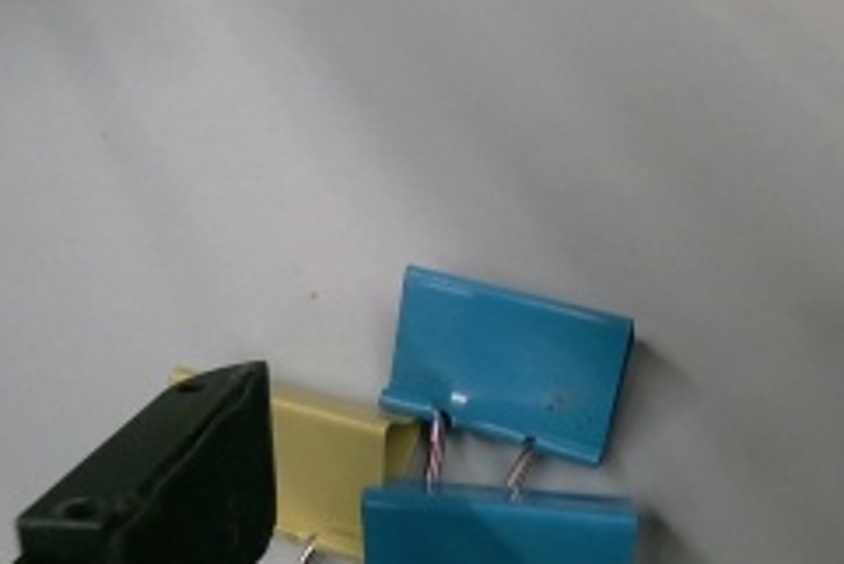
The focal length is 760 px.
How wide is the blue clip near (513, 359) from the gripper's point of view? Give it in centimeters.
About 2.5cm.

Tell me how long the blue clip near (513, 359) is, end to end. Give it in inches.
About 1.6in.

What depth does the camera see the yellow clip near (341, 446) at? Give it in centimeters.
About 12.8cm.

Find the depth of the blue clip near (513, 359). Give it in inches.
About 5.2in.

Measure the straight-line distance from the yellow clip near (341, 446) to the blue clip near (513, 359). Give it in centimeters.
About 3.3cm.

